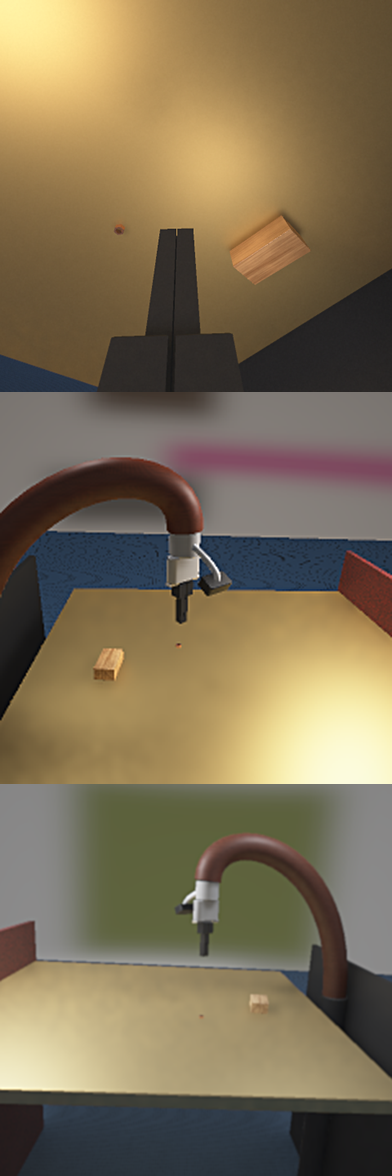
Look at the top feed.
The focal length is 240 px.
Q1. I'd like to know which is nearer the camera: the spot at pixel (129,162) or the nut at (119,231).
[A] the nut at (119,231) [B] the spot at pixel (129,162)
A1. B

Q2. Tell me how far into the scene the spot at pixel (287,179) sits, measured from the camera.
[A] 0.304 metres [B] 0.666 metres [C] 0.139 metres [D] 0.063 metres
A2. A

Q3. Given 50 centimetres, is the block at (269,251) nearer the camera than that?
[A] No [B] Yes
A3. B

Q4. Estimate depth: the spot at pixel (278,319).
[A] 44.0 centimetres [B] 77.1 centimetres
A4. A

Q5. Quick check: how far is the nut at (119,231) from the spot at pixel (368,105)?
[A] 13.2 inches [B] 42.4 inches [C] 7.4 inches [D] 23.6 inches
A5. A

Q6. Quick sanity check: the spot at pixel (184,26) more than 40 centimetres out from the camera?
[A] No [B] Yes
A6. A

